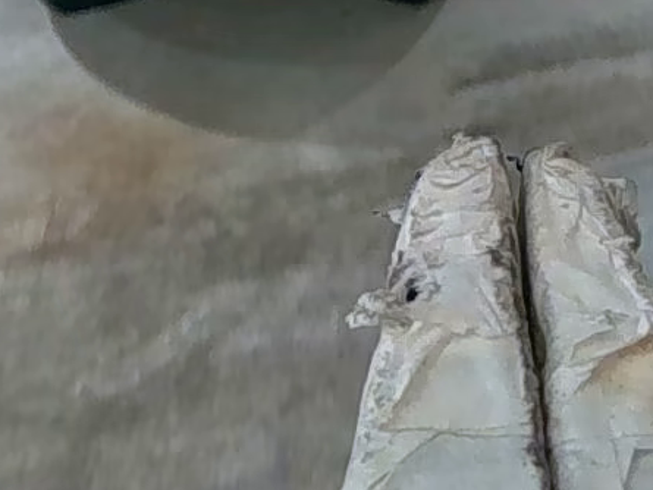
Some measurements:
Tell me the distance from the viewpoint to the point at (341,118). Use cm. It's about 114.3 cm away.
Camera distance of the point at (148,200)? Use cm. Estimated at 109.4 cm.
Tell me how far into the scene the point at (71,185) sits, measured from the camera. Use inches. 44.5 in.
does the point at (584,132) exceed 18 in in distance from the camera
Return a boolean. true
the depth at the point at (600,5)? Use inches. About 48.5 in from the camera.
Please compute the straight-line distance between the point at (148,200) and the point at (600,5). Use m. 0.644 m or so.
